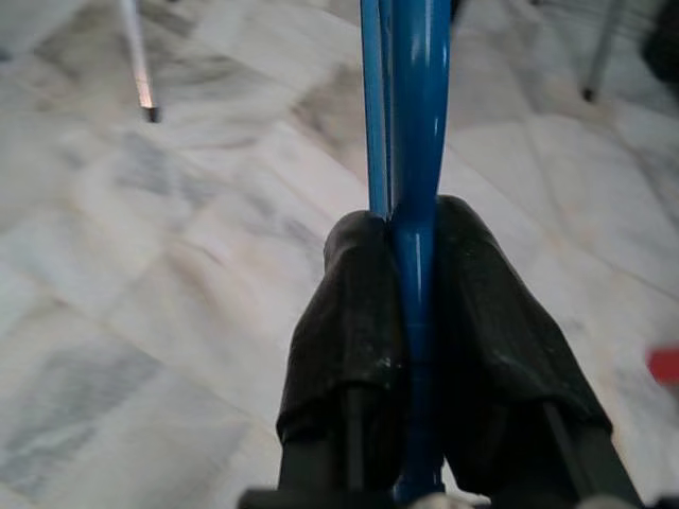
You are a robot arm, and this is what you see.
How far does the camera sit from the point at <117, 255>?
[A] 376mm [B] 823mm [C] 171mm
B

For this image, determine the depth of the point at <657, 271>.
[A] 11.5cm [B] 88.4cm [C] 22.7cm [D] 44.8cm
B

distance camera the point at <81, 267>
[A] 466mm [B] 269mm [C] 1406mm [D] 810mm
D

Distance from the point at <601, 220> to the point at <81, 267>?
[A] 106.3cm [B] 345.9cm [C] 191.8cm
A

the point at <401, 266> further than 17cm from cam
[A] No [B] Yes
A

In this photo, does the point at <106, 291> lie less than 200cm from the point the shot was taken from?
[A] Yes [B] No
A

